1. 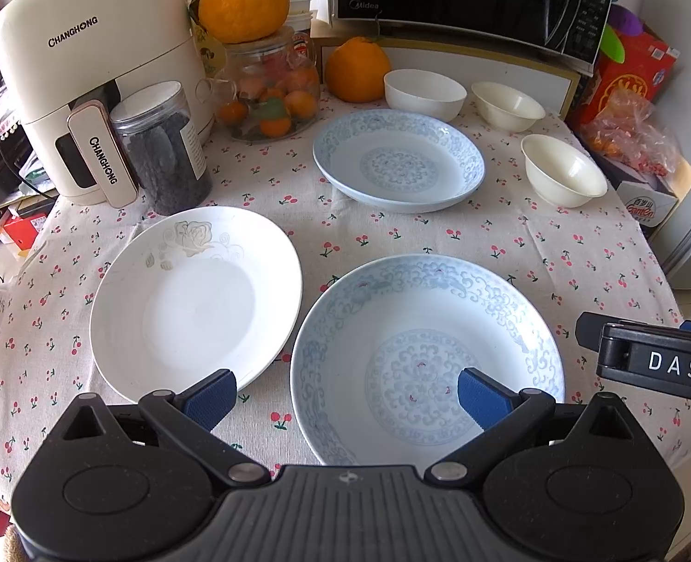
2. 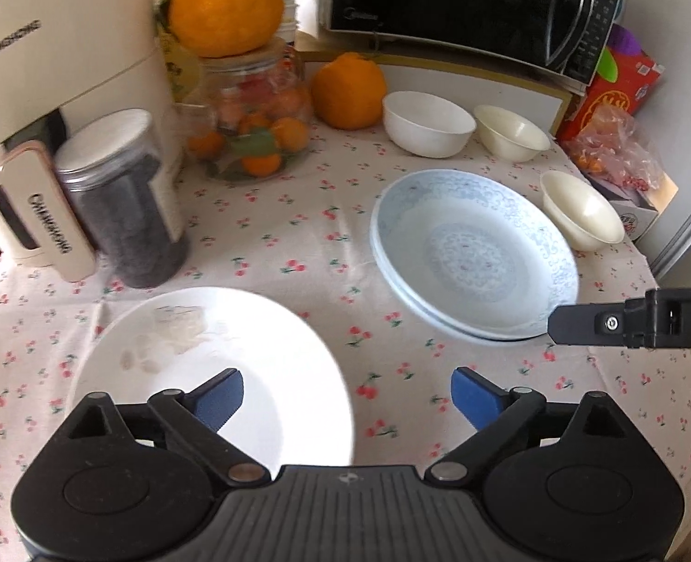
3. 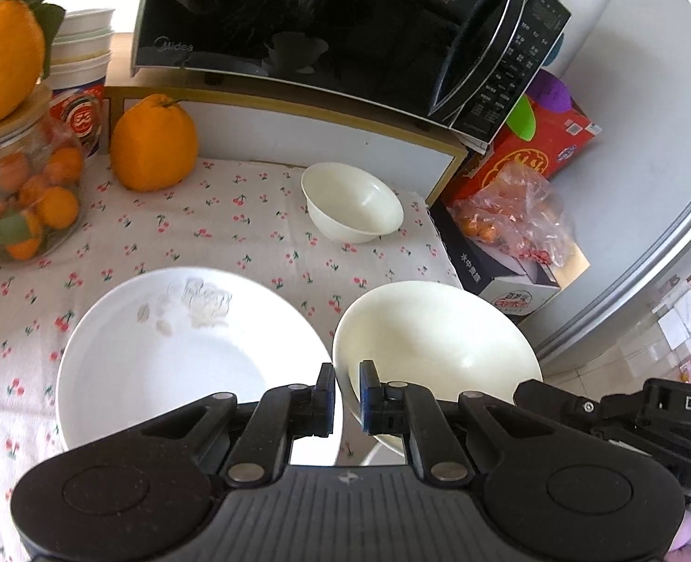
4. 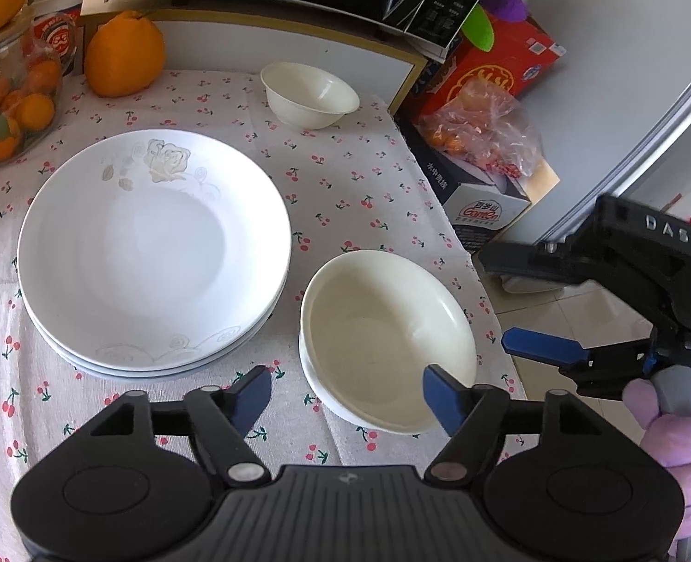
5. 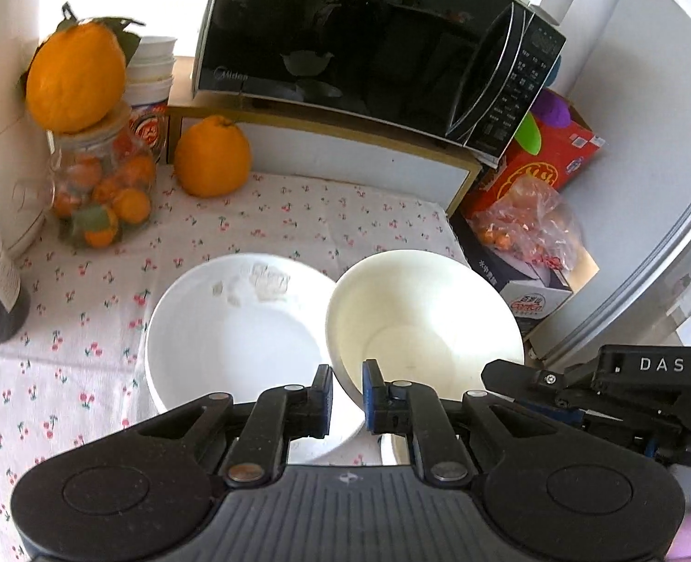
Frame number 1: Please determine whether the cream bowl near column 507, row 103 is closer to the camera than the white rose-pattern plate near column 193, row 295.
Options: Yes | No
No
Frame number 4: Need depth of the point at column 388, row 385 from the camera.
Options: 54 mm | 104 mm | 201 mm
201 mm
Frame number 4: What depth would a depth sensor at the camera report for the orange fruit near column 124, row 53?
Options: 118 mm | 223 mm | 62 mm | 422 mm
223 mm
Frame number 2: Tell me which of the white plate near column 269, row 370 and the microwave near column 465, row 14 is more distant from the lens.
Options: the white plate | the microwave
the microwave
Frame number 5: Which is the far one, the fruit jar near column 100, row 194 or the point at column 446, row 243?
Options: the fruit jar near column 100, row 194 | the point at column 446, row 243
the point at column 446, row 243
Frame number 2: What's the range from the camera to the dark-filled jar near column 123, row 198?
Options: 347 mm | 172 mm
172 mm
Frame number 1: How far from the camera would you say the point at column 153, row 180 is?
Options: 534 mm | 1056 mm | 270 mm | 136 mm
270 mm
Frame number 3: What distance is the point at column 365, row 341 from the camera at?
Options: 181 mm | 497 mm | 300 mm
181 mm
